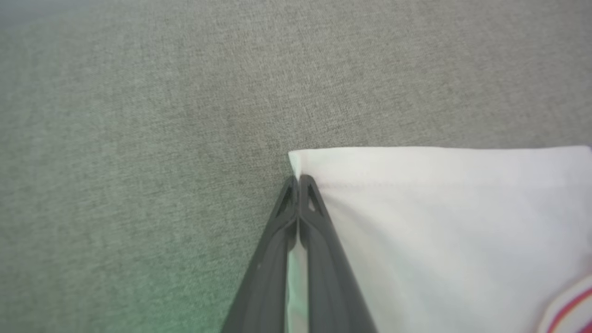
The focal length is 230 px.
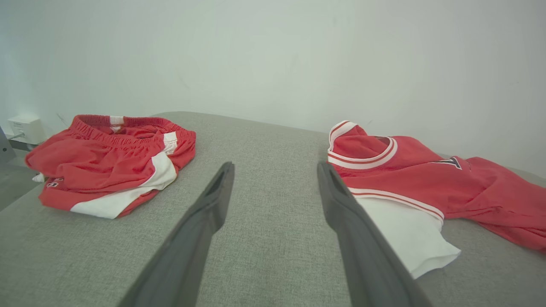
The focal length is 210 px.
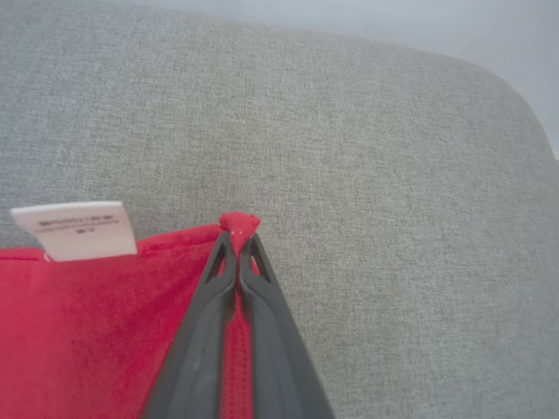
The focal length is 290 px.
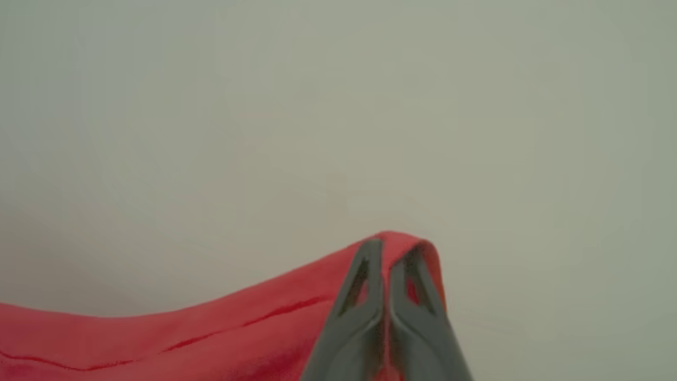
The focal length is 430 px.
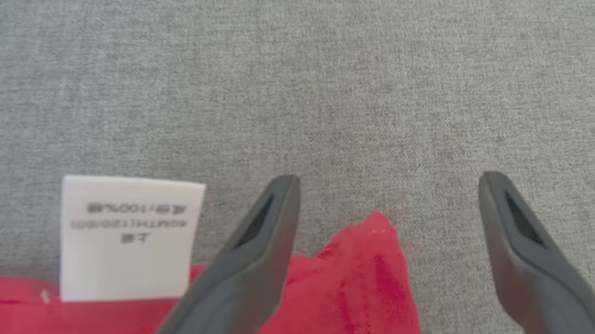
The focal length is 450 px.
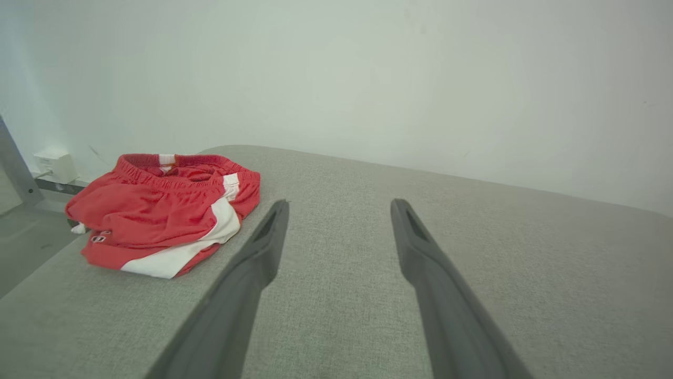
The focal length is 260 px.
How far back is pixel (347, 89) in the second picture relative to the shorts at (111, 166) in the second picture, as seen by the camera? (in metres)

0.335 m

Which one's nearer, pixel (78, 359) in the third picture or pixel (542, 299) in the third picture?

pixel (78, 359) in the third picture

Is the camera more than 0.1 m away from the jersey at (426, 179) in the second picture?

yep

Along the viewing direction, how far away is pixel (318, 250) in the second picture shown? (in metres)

0.212 m

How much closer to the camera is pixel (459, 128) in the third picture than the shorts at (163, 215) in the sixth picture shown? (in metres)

0.052 m

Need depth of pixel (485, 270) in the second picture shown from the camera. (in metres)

0.215 m

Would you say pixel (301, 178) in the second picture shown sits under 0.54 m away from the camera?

yep

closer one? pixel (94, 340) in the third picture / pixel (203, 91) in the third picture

pixel (94, 340) in the third picture

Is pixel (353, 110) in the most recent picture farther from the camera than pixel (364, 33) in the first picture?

yep

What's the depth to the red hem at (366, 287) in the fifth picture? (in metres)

0.134 m

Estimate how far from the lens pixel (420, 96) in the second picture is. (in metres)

0.578 m

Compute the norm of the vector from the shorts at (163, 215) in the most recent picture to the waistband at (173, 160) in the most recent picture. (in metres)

0.127 m

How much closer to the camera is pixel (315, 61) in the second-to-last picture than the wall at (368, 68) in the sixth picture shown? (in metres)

0.394 m

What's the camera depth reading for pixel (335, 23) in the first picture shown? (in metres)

0.115 m

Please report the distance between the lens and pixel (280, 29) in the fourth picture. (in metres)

0.264 m

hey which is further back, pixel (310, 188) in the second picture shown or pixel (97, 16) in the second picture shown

pixel (97, 16) in the second picture shown

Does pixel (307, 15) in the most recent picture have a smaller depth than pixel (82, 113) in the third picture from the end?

nope

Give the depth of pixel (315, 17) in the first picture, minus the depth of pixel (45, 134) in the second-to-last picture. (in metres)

-0.040 m

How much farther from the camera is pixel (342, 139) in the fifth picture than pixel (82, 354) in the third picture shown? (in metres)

0.045 m

